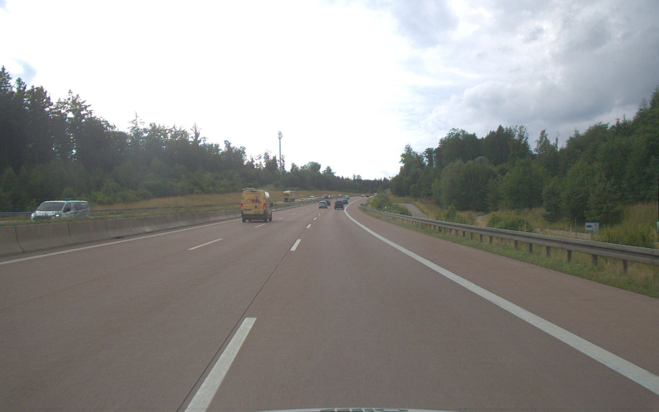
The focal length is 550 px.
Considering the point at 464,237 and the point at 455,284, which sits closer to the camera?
the point at 455,284

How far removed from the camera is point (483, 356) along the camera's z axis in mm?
5673

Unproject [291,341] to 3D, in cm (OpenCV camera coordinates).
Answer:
(-49, 150, 628)

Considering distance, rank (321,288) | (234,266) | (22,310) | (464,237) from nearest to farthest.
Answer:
(22,310), (321,288), (234,266), (464,237)

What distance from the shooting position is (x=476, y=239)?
22.9 meters

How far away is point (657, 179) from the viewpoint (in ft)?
192

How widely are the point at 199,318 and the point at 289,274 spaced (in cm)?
481

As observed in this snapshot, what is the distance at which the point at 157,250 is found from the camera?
727 inches

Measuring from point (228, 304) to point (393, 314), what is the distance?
2.57 m

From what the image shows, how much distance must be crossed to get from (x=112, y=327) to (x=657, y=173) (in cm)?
6250

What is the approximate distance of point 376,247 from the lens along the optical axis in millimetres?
20331

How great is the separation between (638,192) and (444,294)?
203 feet

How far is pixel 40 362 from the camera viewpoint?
5430mm

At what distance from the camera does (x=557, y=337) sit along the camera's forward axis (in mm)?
6609

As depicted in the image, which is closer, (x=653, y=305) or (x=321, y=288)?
(x=653, y=305)

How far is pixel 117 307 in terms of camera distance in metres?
8.26

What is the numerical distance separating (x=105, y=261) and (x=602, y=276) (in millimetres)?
12328

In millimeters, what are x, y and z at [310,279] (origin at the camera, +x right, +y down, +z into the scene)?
(-519, 1527, 11602)

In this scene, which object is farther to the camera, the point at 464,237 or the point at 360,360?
the point at 464,237

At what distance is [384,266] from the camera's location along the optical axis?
13976 mm

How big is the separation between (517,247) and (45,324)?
47.8 feet

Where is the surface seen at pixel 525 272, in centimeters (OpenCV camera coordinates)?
(445, 155, 1295)

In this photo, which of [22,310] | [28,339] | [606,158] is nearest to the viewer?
[28,339]
